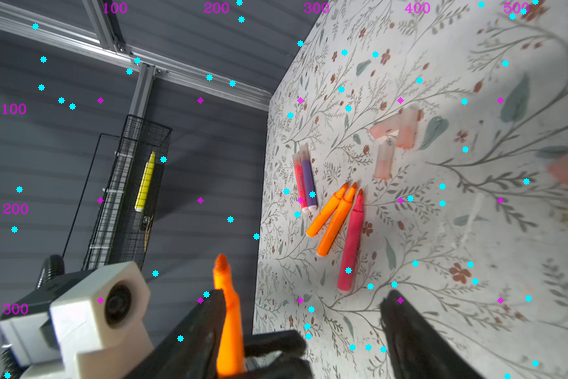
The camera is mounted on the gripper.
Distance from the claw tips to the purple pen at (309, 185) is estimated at 0.306 m.
